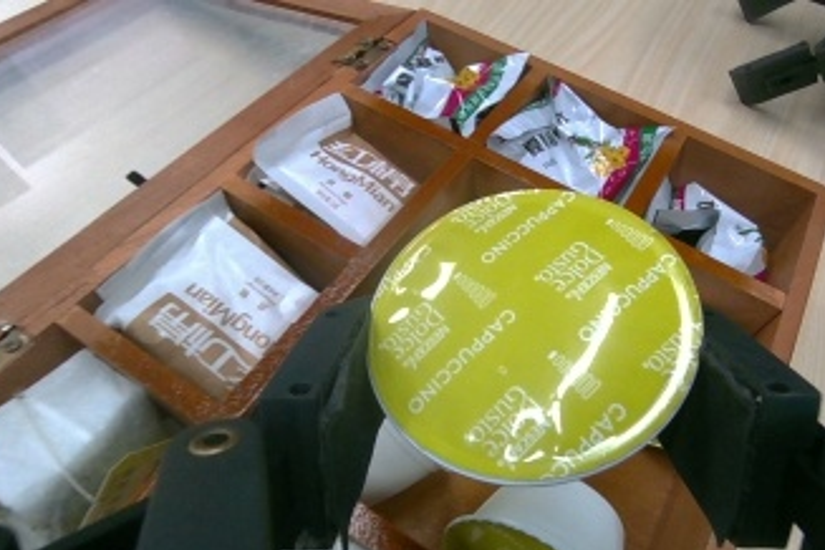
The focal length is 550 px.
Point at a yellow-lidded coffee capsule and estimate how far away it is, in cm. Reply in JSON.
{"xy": [538, 324], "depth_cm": 8.8}
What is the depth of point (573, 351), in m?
0.085
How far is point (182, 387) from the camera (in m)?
0.147
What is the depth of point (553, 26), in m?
0.347
